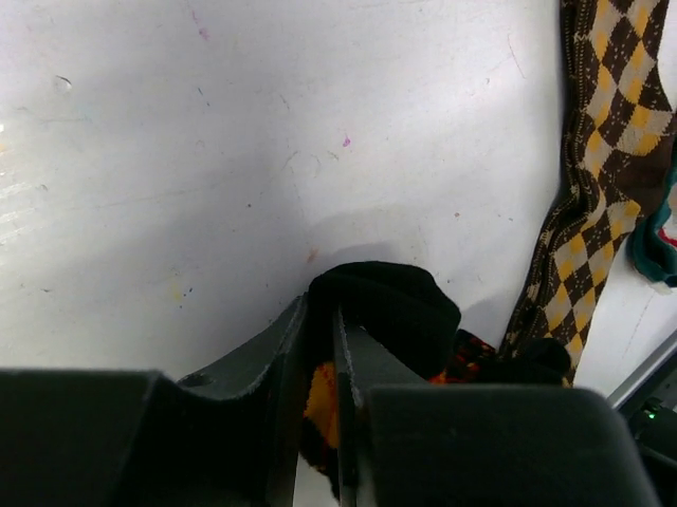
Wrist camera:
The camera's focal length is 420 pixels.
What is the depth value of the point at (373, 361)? 87 mm
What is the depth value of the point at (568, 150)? 206 mm
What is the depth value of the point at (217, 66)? 113 mm
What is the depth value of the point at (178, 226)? 120 mm
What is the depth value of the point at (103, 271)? 113 mm
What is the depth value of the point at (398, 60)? 143 mm
